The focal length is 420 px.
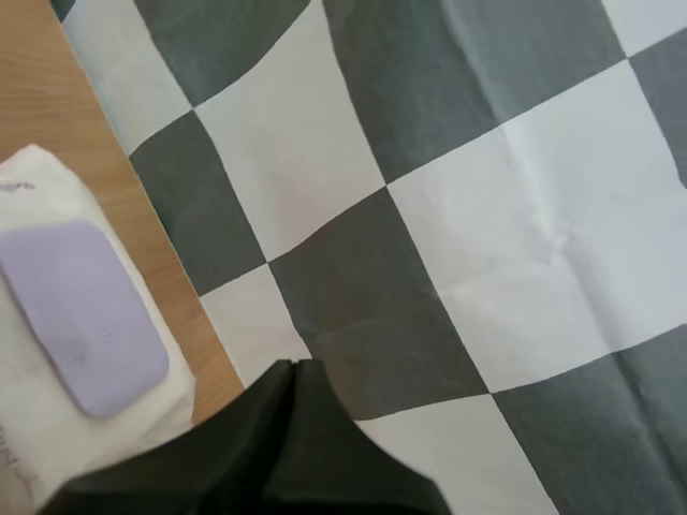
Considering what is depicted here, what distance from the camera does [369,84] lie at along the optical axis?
11.21 inches

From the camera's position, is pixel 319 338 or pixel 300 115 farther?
pixel 319 338

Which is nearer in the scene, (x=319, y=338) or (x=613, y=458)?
(x=613, y=458)

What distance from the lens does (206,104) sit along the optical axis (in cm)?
37.2

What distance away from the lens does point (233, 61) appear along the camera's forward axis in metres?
0.351

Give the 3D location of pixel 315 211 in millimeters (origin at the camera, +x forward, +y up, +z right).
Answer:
(335, 40, -25)

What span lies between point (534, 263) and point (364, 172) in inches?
5.08

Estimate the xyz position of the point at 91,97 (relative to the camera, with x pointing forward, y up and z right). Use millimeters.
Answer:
(393, 157, -243)

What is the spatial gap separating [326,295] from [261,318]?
0.085 metres

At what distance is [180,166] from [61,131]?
0.098m

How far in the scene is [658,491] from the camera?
0.864ft

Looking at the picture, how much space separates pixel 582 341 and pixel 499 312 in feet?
0.173

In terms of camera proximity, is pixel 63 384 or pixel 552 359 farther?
pixel 552 359

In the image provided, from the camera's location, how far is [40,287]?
0.697 ft

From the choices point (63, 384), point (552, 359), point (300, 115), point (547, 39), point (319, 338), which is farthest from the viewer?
point (319, 338)

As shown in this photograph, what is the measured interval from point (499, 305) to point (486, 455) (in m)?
0.120

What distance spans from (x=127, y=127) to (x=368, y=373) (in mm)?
325

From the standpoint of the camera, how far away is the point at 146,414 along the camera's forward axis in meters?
0.241

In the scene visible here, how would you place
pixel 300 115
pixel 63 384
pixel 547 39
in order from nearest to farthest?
pixel 63 384
pixel 547 39
pixel 300 115

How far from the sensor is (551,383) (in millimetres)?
271

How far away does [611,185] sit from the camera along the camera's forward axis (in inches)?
9.69

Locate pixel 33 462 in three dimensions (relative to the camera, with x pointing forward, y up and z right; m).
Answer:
(0.199, -0.097, -0.151)

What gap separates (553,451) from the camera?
11.13 inches
